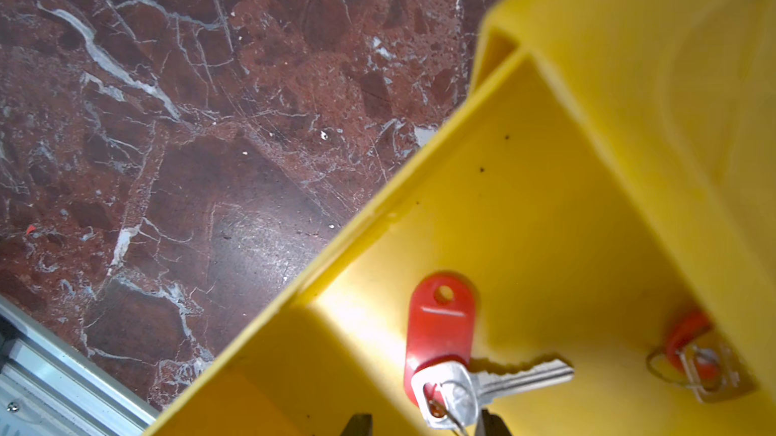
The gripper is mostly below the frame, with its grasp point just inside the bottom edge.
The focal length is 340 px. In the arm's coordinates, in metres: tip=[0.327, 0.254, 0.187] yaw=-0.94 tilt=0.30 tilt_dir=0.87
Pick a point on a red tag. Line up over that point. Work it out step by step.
Red tag: at (442, 300)
Where the gripper would land: (429, 382)
Error right in the picture ≈ 0.004 m
Error up in the picture ≈ 0.027 m
Picture right, in the arm's axes = (cos(yaw), sin(yaw)) = (cos(-0.94), sin(-0.94)) = (0.590, -0.808)
Picture up, in the arm's axes = (-sin(yaw), cos(yaw)) = (0.808, 0.590)
Move = error right · picture right + error up · picture up = 0.004 · (0.590, -0.808) + 0.027 · (0.808, 0.590) = (0.024, 0.013) m
New position = tip + move = (0.327, 0.254) + (0.024, 0.013) = (0.351, 0.267) m
Distance to move = √(0.024² + 0.013²) = 0.027 m
Lined up to begin with (within 0.02 m)? 0.027 ≥ 0.02, so no
